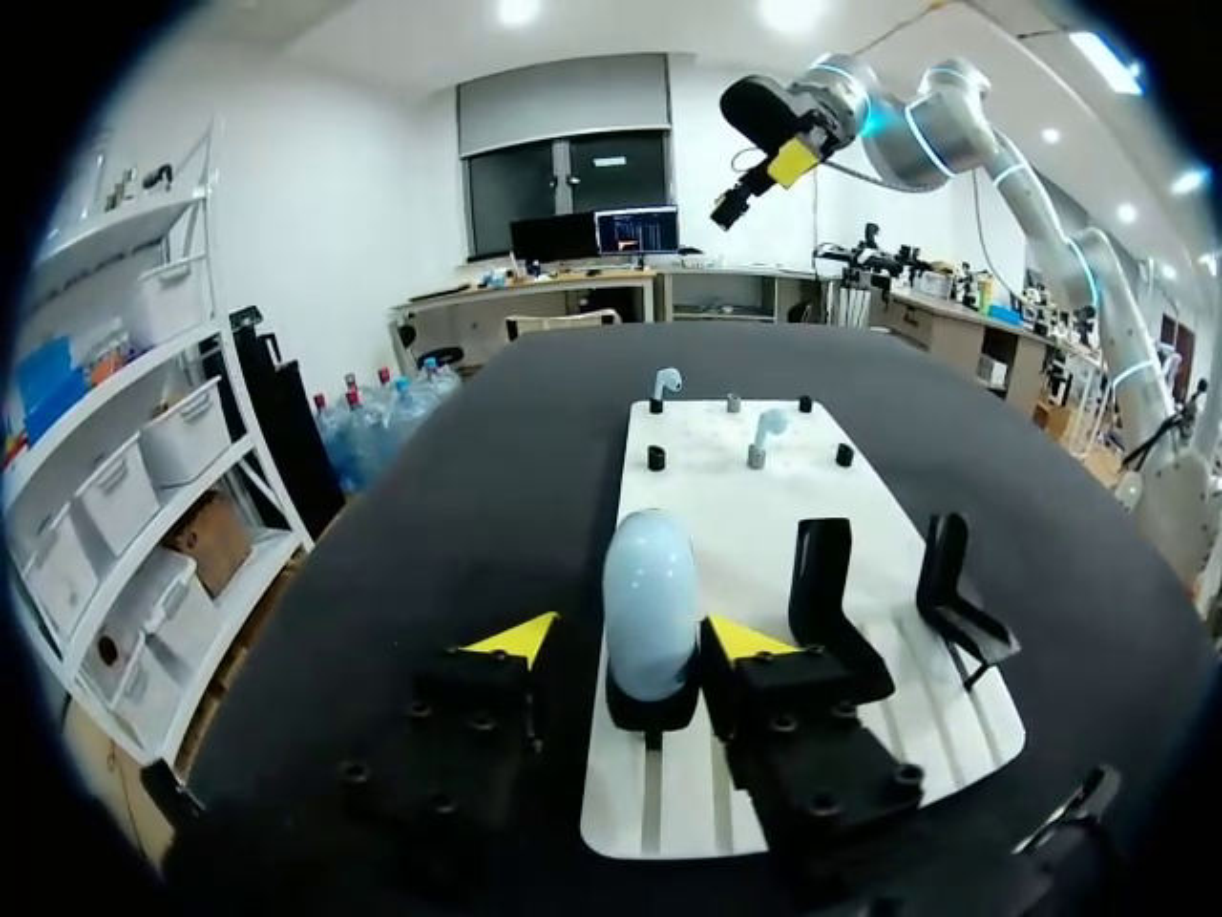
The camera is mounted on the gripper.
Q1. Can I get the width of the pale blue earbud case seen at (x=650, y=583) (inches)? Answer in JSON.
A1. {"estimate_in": 0.9}

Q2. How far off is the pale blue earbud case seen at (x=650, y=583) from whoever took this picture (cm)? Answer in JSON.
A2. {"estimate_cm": 9.1}

